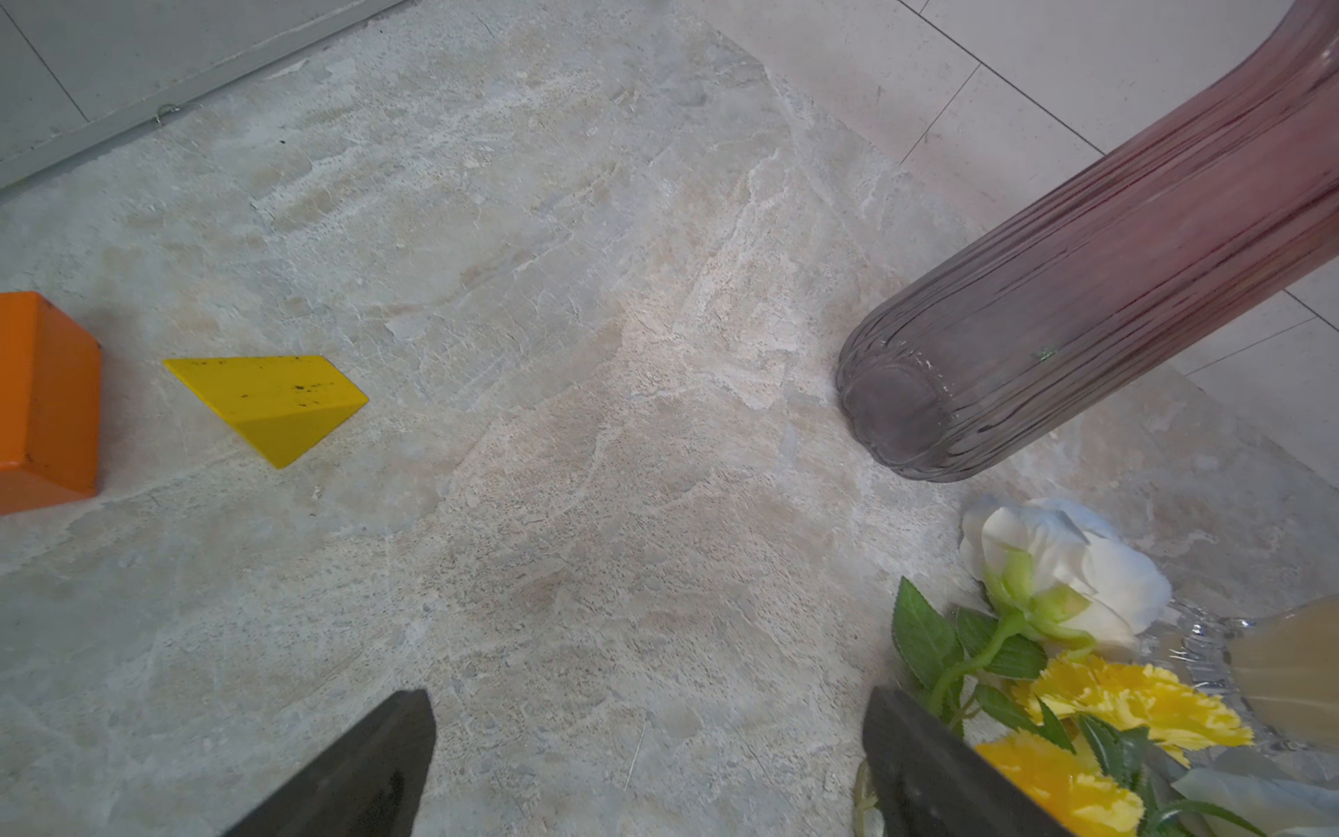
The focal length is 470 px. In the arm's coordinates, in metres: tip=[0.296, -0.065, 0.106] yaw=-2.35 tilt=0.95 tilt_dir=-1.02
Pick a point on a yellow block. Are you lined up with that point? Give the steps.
Yellow block: pixel (286, 399)
Where the gripper would land if lowered straight down: (569, 689)
Offset right in the image ≈ -0.111 m
Offset up in the image ≈ 0.090 m
Image right, in the arm's axes = (cos(yaw), sin(yaw)) = (cos(-2.35), sin(-2.35)) = (-0.703, -0.711)
Image up, in the arm's axes = (-sin(yaw), cos(yaw)) = (0.711, -0.703)
Move = offset right * image right + offset up * image up = -0.111 * (-0.703, -0.711) + 0.090 * (0.711, -0.703) = (0.142, 0.016) m
New position = tip + move = (0.296, -0.065) + (0.142, 0.016) = (0.438, -0.049) m
Length of the move = sqrt(0.142^2 + 0.016^2) = 0.143 m
Lined up (within 0.02 m)? 0.143 >= 0.02, so no
